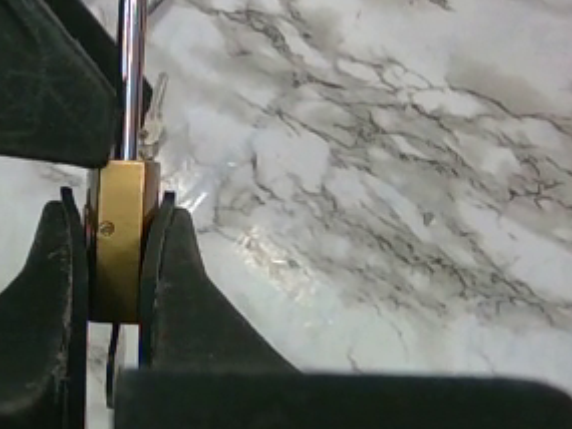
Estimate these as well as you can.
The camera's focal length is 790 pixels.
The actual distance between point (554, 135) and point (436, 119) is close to 5.7cm.
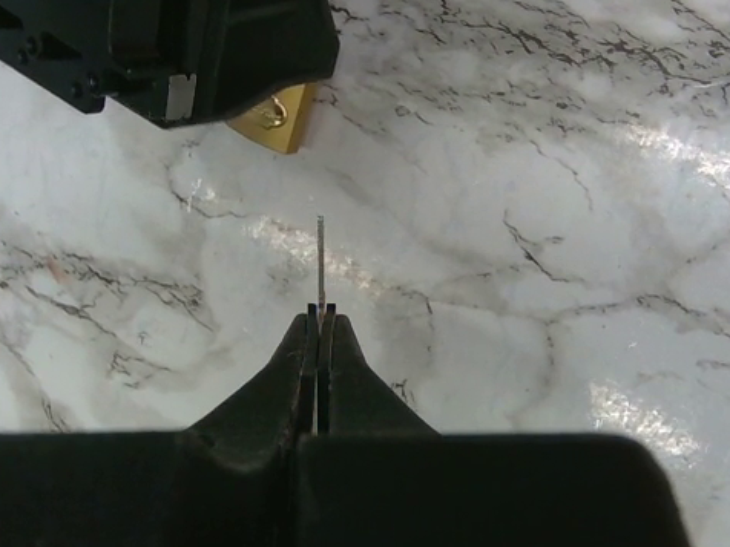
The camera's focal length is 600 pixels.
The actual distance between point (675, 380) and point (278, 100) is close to 15.9cm.
